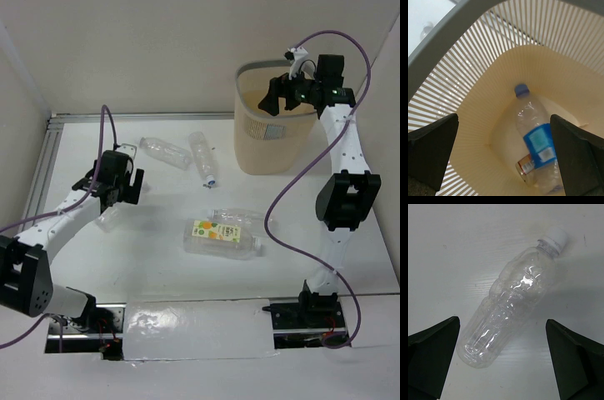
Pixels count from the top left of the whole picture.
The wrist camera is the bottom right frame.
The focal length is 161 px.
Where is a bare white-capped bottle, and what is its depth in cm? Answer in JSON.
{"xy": [508, 306], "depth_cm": 20.3}
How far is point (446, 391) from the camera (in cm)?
30.9
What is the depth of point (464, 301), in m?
0.273
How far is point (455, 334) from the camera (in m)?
0.140
